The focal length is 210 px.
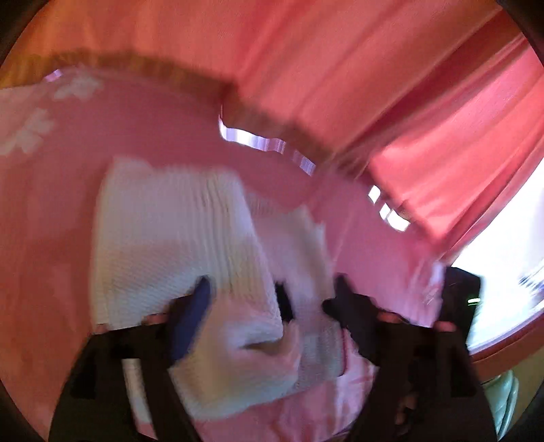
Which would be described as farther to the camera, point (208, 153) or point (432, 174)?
point (432, 174)

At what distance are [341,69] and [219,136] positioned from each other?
0.258 metres

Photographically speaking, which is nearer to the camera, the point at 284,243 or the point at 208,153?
the point at 284,243

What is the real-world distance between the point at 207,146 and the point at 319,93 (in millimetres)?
233

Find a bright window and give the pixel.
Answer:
(510, 255)

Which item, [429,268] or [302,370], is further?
[429,268]

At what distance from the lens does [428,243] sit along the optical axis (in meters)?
0.712

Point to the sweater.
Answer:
(176, 238)

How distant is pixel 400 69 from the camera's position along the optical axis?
0.271m

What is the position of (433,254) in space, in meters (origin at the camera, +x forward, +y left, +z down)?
(0.693, -0.680, 0.133)

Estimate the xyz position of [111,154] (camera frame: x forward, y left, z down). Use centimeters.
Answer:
(19.4, 19.8, -8.4)

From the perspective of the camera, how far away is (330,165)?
1.662 ft

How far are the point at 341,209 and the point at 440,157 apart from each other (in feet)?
1.261

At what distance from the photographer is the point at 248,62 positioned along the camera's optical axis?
30.4cm

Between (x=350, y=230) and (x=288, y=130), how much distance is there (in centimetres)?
24.7

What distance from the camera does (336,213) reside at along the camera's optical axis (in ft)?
1.402

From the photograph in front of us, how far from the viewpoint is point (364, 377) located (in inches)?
9.04

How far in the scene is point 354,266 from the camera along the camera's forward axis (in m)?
0.368

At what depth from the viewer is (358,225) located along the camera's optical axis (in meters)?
0.466
